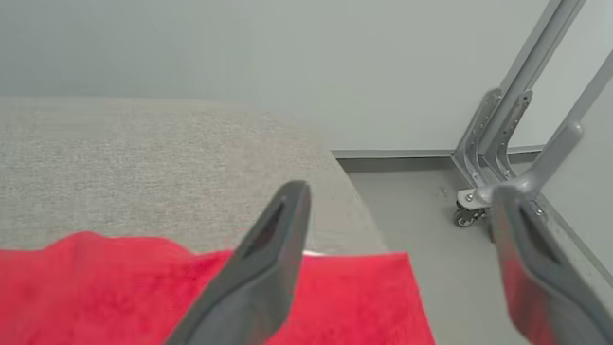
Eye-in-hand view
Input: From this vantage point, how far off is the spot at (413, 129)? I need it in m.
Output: approximately 0.856m
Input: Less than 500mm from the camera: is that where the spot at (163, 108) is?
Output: yes
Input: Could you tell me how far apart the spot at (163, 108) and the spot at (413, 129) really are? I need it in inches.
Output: approximately 22.4in
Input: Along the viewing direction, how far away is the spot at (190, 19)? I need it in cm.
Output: approximately 61.5cm
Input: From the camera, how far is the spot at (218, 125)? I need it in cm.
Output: approximately 36.8cm
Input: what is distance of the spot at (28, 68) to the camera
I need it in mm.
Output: approximately 606mm
